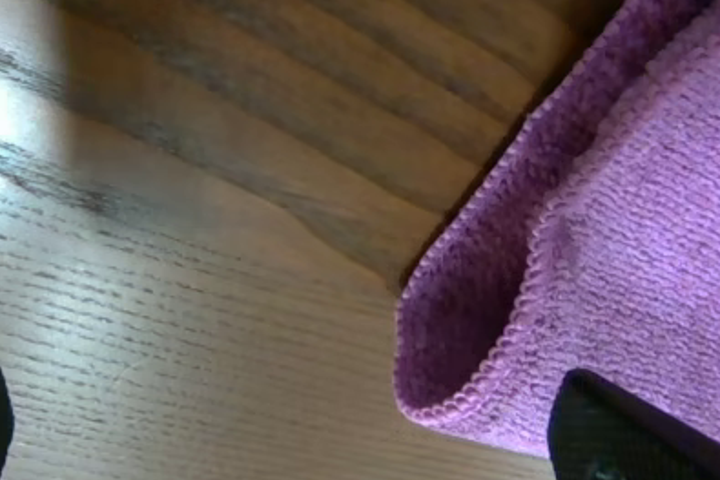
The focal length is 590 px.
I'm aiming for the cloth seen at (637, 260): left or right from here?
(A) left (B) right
B
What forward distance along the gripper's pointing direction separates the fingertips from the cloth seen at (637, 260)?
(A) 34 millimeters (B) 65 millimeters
A
